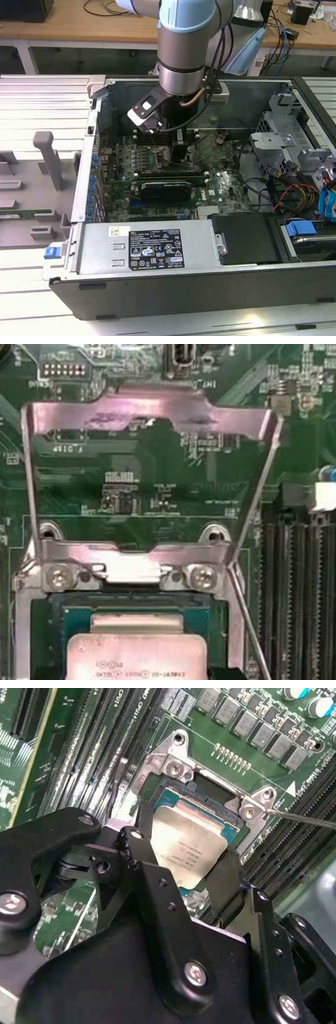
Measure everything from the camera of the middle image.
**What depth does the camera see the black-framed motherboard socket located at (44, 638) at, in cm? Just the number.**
16.2

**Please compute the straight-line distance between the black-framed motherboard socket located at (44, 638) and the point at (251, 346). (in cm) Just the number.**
12.0

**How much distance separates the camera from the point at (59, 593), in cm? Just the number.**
15.9

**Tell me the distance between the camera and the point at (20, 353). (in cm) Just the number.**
15.8

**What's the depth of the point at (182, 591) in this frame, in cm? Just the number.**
17.0

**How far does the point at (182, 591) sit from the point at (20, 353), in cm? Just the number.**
9.6

